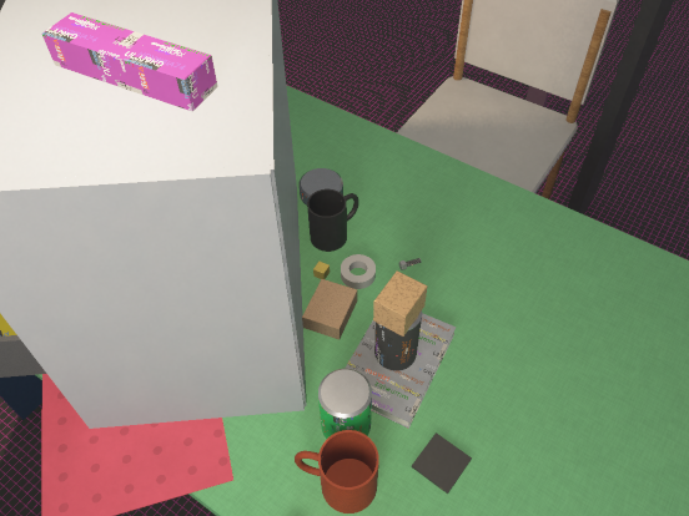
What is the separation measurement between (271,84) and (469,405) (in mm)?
576

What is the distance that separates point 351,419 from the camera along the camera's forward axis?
868mm

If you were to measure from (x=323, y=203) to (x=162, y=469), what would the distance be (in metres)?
0.516

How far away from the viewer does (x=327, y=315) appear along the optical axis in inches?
41.31

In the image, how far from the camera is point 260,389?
91.9 centimetres

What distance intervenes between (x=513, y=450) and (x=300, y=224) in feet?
1.807

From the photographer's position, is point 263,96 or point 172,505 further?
point 172,505

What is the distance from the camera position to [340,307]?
1.059 metres

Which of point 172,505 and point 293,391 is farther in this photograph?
point 172,505

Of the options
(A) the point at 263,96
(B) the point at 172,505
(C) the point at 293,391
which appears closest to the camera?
(A) the point at 263,96

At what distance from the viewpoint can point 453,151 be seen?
1.838 m

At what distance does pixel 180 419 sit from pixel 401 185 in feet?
1.999

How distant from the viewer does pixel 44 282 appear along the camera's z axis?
693mm

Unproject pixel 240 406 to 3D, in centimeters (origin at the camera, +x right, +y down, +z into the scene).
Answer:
(-15.3, 21.9, 95.6)

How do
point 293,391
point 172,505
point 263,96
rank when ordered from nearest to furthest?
1. point 263,96
2. point 293,391
3. point 172,505

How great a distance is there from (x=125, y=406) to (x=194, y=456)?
0.121m

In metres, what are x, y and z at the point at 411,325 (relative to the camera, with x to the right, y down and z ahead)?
(0.094, 0.095, 0.908)

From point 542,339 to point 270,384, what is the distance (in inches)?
17.85

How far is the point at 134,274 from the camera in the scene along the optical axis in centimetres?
69.5

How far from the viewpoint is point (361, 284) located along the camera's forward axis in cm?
111.4

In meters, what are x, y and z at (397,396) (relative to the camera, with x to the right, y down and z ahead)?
(0.080, 0.209, 0.972)

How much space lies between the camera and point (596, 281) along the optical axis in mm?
1125
